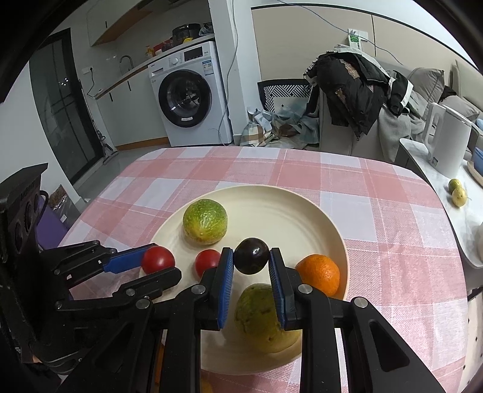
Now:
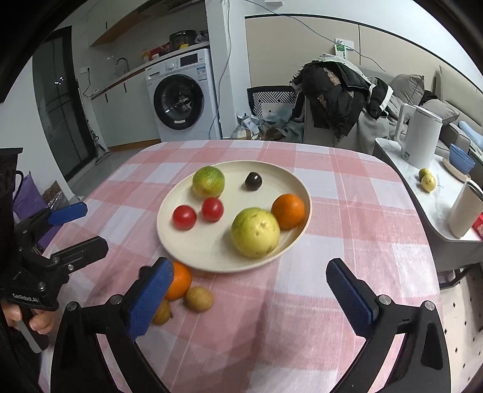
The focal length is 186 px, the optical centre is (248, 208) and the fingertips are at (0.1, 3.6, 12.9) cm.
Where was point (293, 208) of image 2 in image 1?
[326, 280]
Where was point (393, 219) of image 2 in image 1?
[437, 268]
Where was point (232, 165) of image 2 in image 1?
[238, 192]
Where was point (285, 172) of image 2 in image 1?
[310, 204]
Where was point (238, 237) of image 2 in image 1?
[244, 333]
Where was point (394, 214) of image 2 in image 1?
[438, 260]
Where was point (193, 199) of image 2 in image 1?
[185, 242]
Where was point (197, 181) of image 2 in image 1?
[189, 225]
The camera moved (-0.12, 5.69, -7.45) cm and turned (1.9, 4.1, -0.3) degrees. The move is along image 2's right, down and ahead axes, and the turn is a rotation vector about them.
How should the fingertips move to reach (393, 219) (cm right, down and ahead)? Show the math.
Same point in image 1: (437, 268)
Lens distortion: too large to triangulate
Depth ≈ 20.2 cm
Right of the camera ≈ 20.5 cm
Down from the camera ≈ 1.6 cm
Offset = (right, down, depth) - fingertips = (20.5, 1.6, 20.2) - (0.1, 3.6, 12.9) = (20.4, -2.0, 7.3) cm
Between the fingers? no
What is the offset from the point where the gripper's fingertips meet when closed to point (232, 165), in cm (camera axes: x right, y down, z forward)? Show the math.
Same point in image 1: (238, 192)
Lens distortion: small
With the camera's turn undone = (238, 192) rotated by (-1.9, -4.1, 0.3) degrees = (225, 198)
Parallax in y = 198 - 165 = 33 px
Pixels from centre = 198 - 208 = -10 px
Depth = (focal length · move down - pixels from centre · move ahead) / parallax = (186 · 5.69 - (-10) · (-7.45)) / 33 = (1058.34 - 74.5) / 33 = 983.84 / 33 = 29.8 cm
Right of the camera ≈ -2.7 cm
Down from the camera ≈ -7.1 cm
Offset = (right, down, depth) - fingertips = (-2.7, -7.1, 29.8) - (0.1, 3.6, 12.9) = (-2.8, -10.7, 16.9) cm
Between the fingers? no
